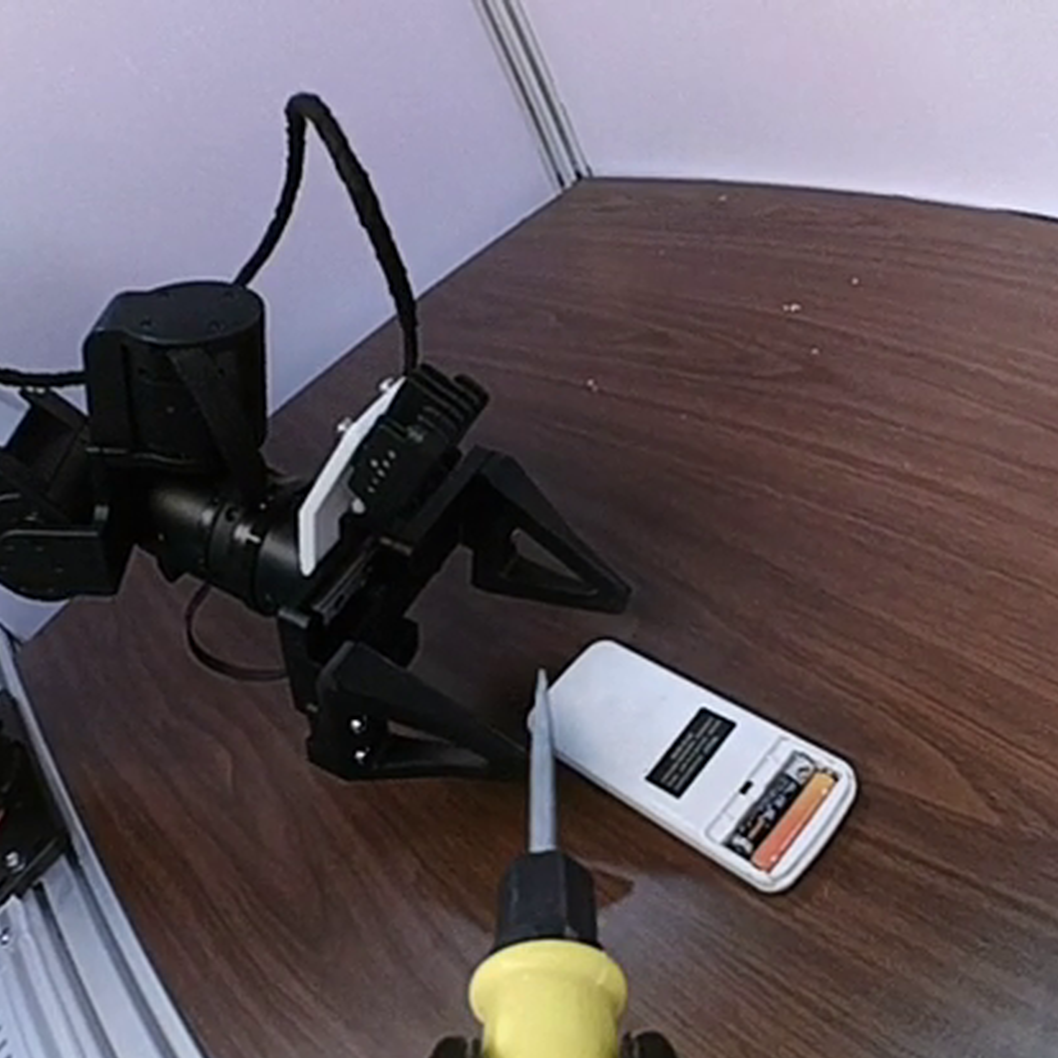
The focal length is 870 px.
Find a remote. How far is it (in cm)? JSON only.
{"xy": [690, 754], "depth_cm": 31.9}
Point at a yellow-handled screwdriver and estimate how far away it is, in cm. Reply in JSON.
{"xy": [549, 1013], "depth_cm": 8.7}
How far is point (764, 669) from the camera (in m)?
0.35
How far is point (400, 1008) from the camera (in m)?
0.31
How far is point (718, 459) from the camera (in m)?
0.45
